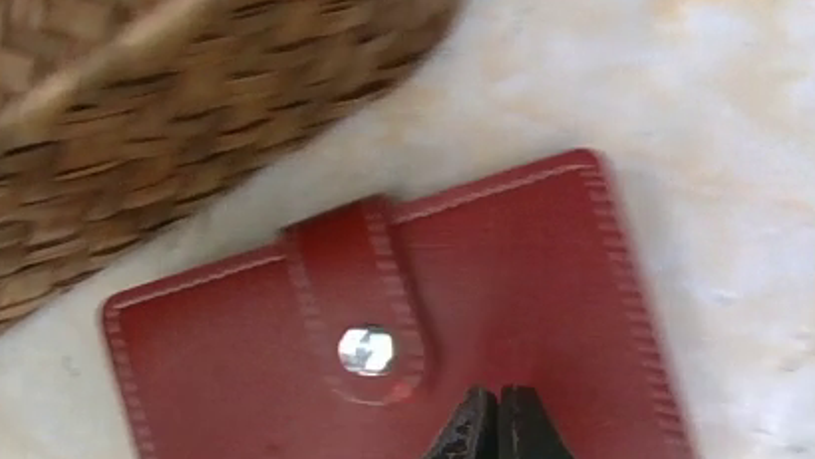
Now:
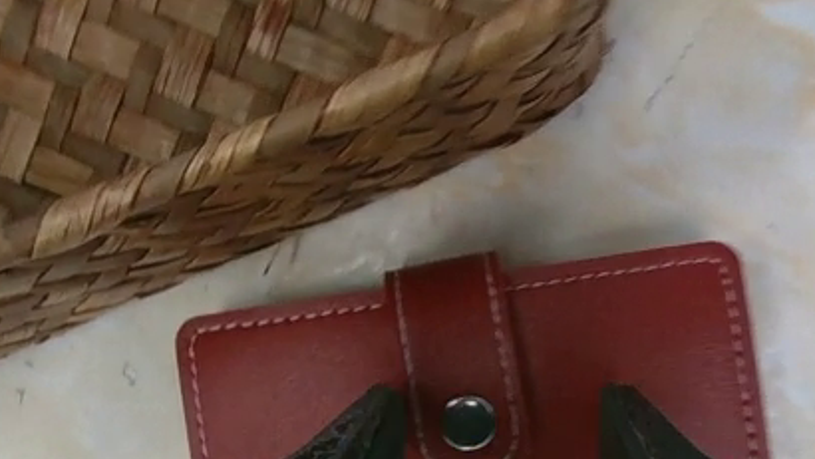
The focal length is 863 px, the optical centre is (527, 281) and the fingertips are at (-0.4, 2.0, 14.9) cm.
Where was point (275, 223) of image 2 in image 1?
[160, 192]
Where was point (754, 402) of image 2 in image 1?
[638, 295]
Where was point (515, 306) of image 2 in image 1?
[402, 239]
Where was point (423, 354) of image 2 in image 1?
[319, 294]
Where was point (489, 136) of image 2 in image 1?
[350, 84]
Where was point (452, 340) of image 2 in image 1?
[344, 278]
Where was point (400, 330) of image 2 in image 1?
[296, 276]
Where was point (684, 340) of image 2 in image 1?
[563, 246]
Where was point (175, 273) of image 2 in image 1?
[85, 256]
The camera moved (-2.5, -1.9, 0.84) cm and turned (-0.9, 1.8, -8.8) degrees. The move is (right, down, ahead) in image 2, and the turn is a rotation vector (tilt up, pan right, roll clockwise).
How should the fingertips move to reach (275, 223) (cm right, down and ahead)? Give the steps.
Same point in image 1: (160, 192)
Lens distortion: small
Without the rotation = (160, 192) rotated by (0.9, -1.8, 8.8) degrees = (146, 119)
Parallax in x = 146 − 275 = -129 px
Pixels from centre = 146 − 527 = -381 px
Depth = (focal length × move right − pixels from centre × move ahead) / parallax = (863 × (-2.5) − (-381) × 0.84) / (-129) = (-2157.5 − (-320.04)) / (-129) = -1837.46 / (-129) = 14.2 cm
Right of the camera = (x − centre x) × depth / focal length = (275 − 527) × 14.2 / 863 = -4.1 cm
Down from the camera = (y − centre y) × depth / focal length = (223 − 281) × 14.2 / 863 = -1.0 cm
From the fingertips = (right, down, depth) − fingertips = (-4.1, -1.0, 14.2) − (-0.4, 2.0, 14.9) = (-3.7, -3.0, -0.7) cm
If I closed now, would that point be between the fingertips? no
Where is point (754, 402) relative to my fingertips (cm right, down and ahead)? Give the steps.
Same point in image 1: (638, 295)
Lens distortion: small
Without the rotation = (638, 295) rotated by (0.9, -1.8, 8.8) degrees = (608, 296)
Parallax in x = 608 − 754 = -146 px
Pixels from centre = 608 − 527 = 81 px
Depth = (focal length × move right − pixels from centre × move ahead) / parallax = (863 × (-2.5) − 81 × 0.84) / (-146) = (-2157.5 − 68.04) / (-146) = -2225.54 / (-146) = 15.2 cm
Right of the camera = (x − centre x) × depth / focal length = (754 − 527) × 15.2 / 863 = 4.0 cm
Down from the camera = (y − centre y) × depth / focal length = (402 − 281) × 15.2 / 863 = 2.1 cm
From the fingertips = (right, down, depth) − fingertips = (4.0, 2.1, 15.2) − (-0.4, 2.0, 14.9) = (4.4, 0.1, 0.3) cm
If I closed now, would that point be between the fingertips? maybe
